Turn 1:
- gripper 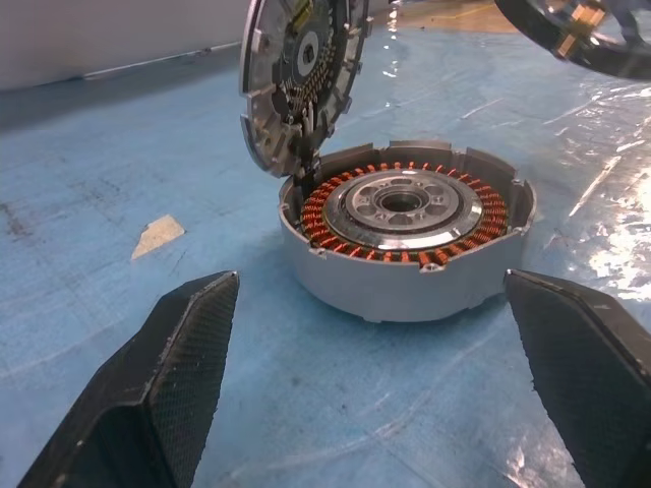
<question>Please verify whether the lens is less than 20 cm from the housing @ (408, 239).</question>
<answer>Yep.</answer>
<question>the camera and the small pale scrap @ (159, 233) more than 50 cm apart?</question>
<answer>Nope.</answer>
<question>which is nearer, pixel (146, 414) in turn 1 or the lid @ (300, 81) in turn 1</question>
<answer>It looks like pixel (146, 414) in turn 1 is nearer.</answer>
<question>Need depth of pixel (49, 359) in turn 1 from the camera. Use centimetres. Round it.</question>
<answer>Around 14 cm.</answer>
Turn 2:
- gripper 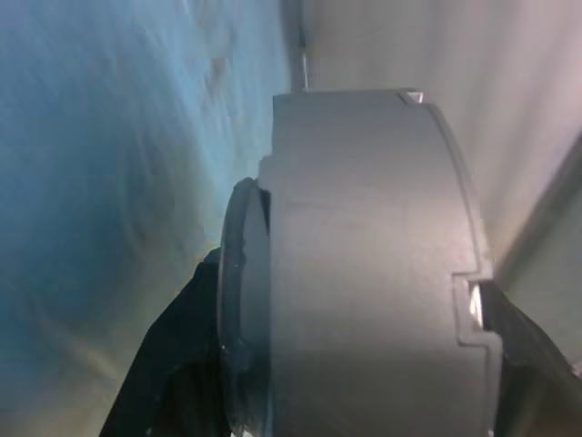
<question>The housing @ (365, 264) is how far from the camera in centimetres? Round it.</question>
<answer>Approximately 6 cm.</answer>
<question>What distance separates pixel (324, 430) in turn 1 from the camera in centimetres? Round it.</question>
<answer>About 11 cm.</answer>
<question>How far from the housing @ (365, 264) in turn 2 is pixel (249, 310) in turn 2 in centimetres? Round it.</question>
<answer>About 2 cm apart.</answer>
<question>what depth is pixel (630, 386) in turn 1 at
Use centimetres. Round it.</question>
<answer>6 cm or so.</answer>
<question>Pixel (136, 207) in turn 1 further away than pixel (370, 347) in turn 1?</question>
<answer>Yep.</answer>
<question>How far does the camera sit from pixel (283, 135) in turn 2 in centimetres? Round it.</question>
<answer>7 cm, roughly.</answer>
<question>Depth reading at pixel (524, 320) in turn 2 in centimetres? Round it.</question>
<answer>That's 7 cm.</answer>
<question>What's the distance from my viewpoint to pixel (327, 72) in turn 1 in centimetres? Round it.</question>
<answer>The depth is 17 cm.</answer>
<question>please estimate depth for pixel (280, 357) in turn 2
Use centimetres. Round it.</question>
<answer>About 6 cm.</answer>
